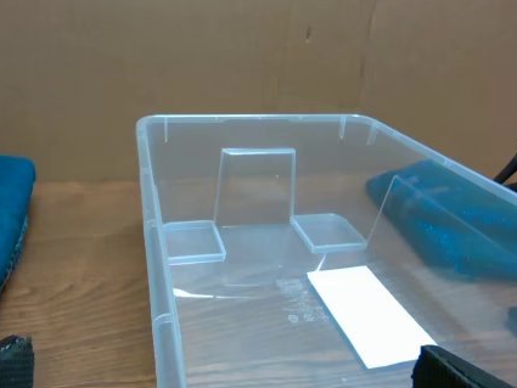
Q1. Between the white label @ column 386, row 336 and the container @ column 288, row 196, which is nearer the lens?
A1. The white label.

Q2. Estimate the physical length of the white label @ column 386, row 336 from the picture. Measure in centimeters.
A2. 11.7 centimetres.

